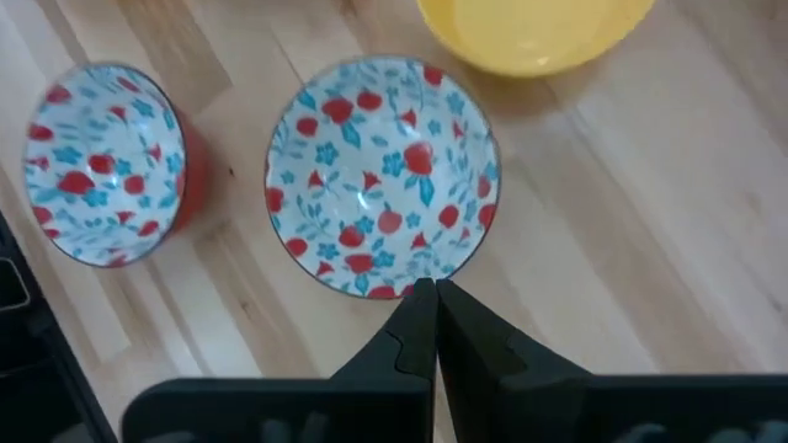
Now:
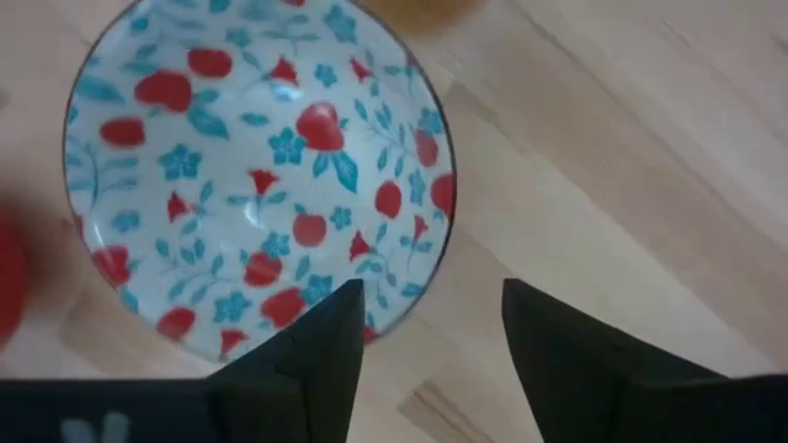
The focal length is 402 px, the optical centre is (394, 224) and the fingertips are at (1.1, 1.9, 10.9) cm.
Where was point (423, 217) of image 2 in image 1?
[469, 228]
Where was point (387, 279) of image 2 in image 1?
[433, 262]
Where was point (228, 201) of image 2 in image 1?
[343, 186]
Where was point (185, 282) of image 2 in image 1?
[306, 226]
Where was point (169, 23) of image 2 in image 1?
[359, 76]
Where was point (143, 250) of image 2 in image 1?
[290, 198]
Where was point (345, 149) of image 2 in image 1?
[430, 176]
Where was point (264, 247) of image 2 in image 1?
[356, 224]
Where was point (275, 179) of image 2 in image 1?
[378, 182]
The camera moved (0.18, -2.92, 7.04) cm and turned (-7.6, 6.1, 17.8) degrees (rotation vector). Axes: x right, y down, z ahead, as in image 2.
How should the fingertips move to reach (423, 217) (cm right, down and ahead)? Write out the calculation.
In image 1: (469, 228)
Lens distortion: small
Without the rotation = (469, 228) rotated by (7.6, -6.1, -17.8) degrees = (416, 159)
Shift in y = 159 - 217 = -58 px
Pixels from centre = 159 - 224 = -65 px
Depth = (focal length * move down - pixels from centre * move ahead) / shift = (402 * (-2.92) - (-65) * 7.04) / (-58) = (-1173.84 - (-457.6)) / (-58) = -716.24 / (-58) = 12.3 cm
Right of the camera = (x - centre x) * depth / focal length = (423 - 394) * 12.3 / 402 = 0.9 cm
Down from the camera = (y - centre y) * depth / focal length = (217 - 224) * 12.3 / 402 = -0.2 cm
From the fingertips = (right, down, depth) - fingertips = (0.9, -0.2, 12.3) - (1.1, 1.9, 10.9) = (-0.2, -2.1, 1.4) cm
Between the fingers? no
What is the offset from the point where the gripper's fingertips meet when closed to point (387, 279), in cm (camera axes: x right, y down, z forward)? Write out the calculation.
In image 1: (433, 262)
Lens distortion: small
Without the rotation = (433, 262) rotated by (7.6, -6.1, -17.8) degrees = (392, 202)
Shift in y = 202 - 279 = -77 px
Pixels from centre = 202 - 224 = -22 px
Depth = (focal length * move down - pixels from centre * move ahead) / shift = (402 * (-2.92) - (-22) * 7.04) / (-77) = (-1173.84 - (-154.88)) / (-77) = -1018.96 / (-77) = 13.2 cm
Right of the camera = (x - centre x) * depth / focal length = (387 - 394) * 13.2 / 402 = -0.2 cm
Down from the camera = (y - centre y) * depth / focal length = (279 - 224) * 13.2 / 402 = 1.8 cm
From the fingertips = (right, down, depth) - fingertips = (-0.2, 1.8, 13.2) - (1.1, 1.9, 10.9) = (-1.3, -0.1, 2.3) cm
Between the fingers? no
